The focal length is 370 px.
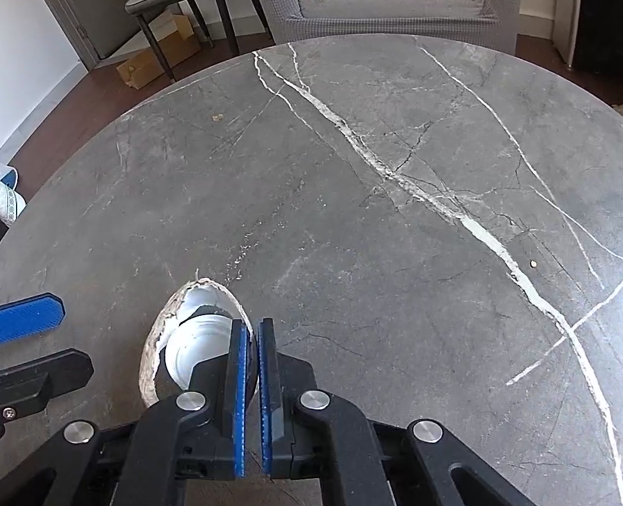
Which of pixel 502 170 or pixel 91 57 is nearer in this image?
pixel 502 170

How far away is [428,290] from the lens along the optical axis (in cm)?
13.3

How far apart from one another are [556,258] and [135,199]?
21.7cm

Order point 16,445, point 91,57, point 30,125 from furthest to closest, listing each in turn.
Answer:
point 91,57
point 30,125
point 16,445

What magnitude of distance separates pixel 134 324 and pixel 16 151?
207.7cm

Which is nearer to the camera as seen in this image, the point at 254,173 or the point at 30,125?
the point at 254,173

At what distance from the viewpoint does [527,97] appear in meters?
0.182

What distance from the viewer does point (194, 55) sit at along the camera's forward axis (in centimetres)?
147.6

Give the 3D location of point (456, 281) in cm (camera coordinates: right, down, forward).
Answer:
(5.6, 1.1, 13.3)

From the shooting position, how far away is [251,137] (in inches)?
7.87

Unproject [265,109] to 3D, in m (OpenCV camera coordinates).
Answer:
(-0.027, -0.089, 0.213)

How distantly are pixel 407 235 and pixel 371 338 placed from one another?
46mm

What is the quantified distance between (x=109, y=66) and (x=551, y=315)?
2.372 metres

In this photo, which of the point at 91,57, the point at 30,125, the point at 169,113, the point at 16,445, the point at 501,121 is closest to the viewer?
the point at 16,445

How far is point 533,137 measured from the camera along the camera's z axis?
0.539ft

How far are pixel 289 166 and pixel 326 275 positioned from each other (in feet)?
0.219

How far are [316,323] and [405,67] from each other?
180 millimetres

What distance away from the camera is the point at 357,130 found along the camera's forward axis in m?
0.187

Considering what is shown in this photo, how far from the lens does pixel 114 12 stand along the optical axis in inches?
69.85

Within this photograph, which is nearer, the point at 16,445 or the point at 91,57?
the point at 16,445

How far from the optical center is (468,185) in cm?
15.5

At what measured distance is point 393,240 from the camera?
0.485 ft

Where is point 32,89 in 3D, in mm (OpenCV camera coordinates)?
(-1550, -931, 1454)
